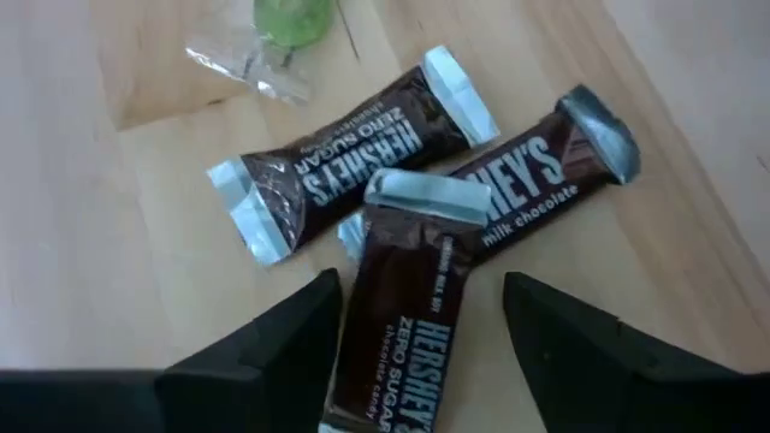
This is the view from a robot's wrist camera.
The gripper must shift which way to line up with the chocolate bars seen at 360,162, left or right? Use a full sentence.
With respect to the fingers, the chocolate bars seen at 360,162 is located on the left.
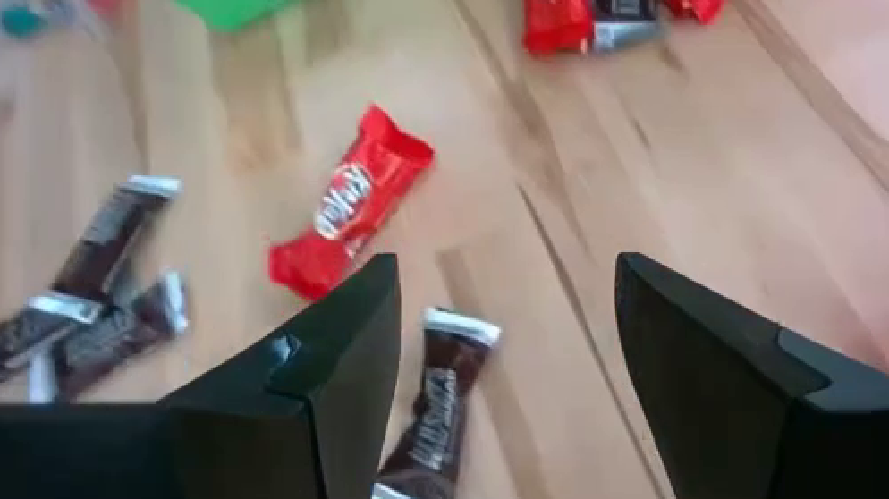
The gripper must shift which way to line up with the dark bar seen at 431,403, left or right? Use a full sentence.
With respect to the fingers, the dark bar seen at 431,403 is located on the left.
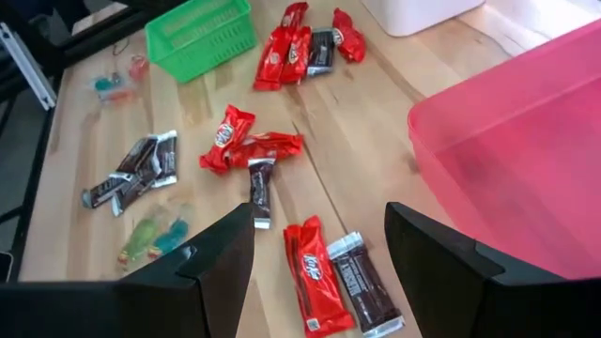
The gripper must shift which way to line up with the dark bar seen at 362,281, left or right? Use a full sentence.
With respect to the fingers, the dark bar seen at 362,281 is located on the right.
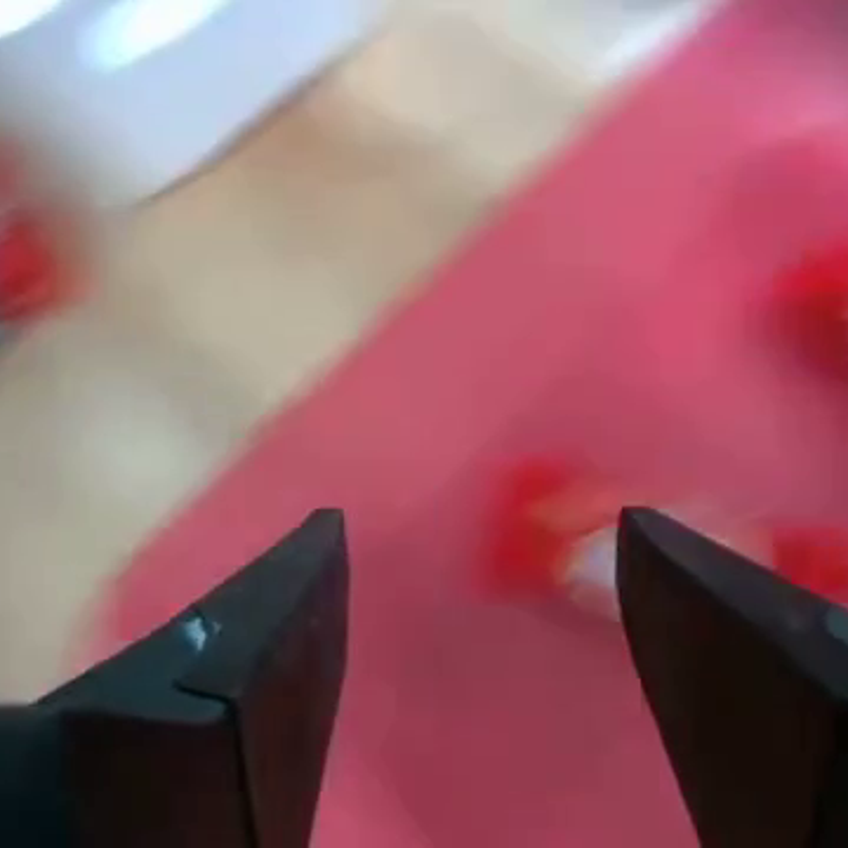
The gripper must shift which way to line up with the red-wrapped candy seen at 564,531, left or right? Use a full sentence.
With respect to the fingers, the red-wrapped candy seen at 564,531 is located on the right.
